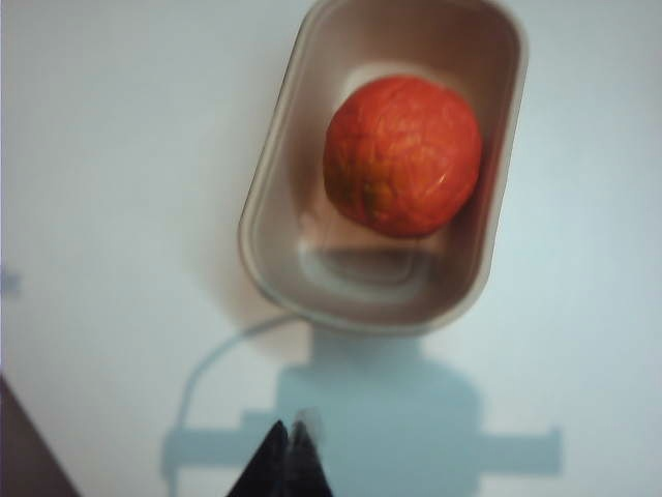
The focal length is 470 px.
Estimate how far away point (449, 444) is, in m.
0.229
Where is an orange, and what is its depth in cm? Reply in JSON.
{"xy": [403, 145], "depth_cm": 19.6}
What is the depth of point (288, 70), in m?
0.240
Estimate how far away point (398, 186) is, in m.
0.197
